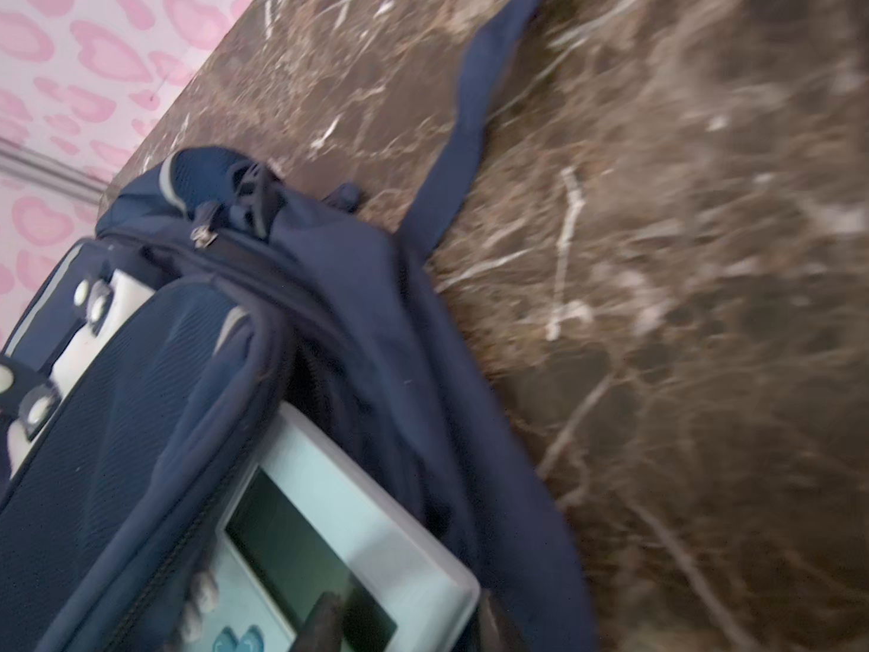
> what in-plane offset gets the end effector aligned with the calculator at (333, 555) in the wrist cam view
Left: 0.7 inches / up: 0.1 inches
